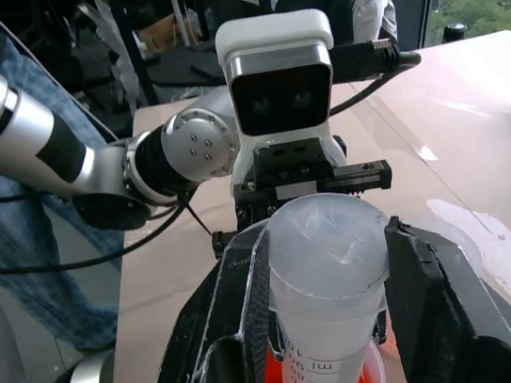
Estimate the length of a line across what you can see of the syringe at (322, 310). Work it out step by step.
True size ≈ 3.1 cm
Edges: (277, 312), (380, 309)
Apparent size = √((380 − 277)² + (312 − 309)²) = 103 px
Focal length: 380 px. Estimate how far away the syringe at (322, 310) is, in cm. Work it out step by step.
Depth = focal length × true size ÷ apparent size = 380 × 3.1 ÷ 103 = 11.4 cm
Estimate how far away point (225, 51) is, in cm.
14.5
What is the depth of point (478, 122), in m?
0.51
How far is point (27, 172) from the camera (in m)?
0.28
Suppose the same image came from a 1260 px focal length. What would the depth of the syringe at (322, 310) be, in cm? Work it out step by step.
Depth = focal length × true size ÷ apparent size = 1260 × 3.1 ÷ 103 = 37.9 cm
